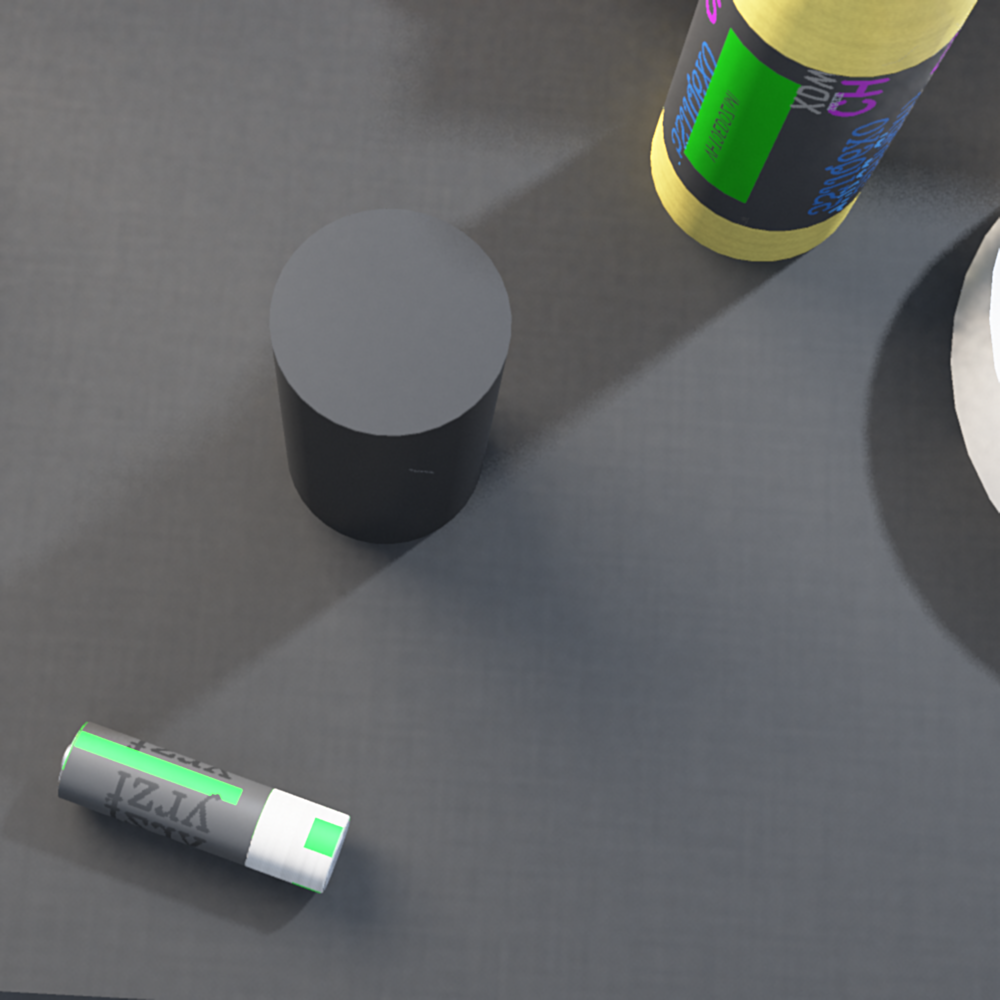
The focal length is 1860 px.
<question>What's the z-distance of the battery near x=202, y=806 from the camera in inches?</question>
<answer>12.7 inches.</answer>
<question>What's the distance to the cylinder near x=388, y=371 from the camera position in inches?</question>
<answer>11.3 inches.</answer>
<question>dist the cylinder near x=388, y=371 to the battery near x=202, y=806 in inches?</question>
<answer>3.5 inches.</answer>
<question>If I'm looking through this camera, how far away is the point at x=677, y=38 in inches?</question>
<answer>15.2 inches.</answer>
